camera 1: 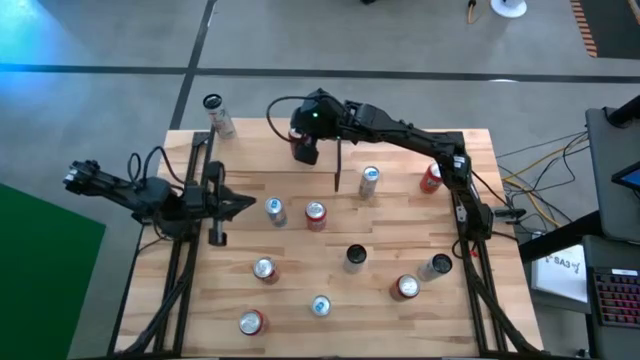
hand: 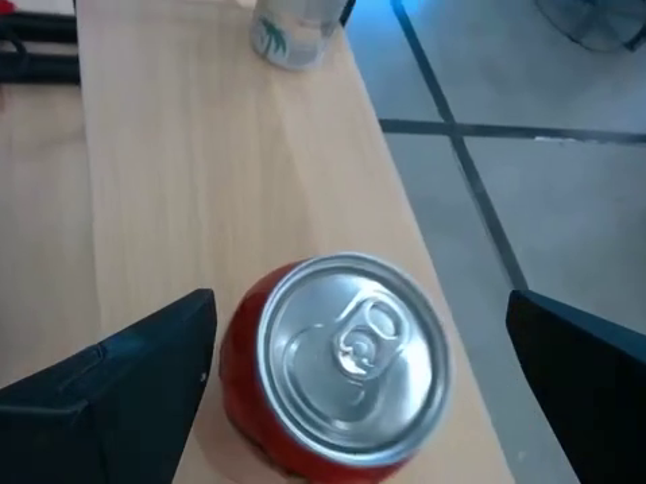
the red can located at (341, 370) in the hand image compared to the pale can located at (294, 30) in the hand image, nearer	the red can
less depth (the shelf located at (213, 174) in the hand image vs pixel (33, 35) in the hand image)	the shelf located at (213, 174) in the hand image
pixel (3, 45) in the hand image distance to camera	398 millimeters
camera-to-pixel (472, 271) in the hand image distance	1565 millimeters
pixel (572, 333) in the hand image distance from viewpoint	82 millimeters
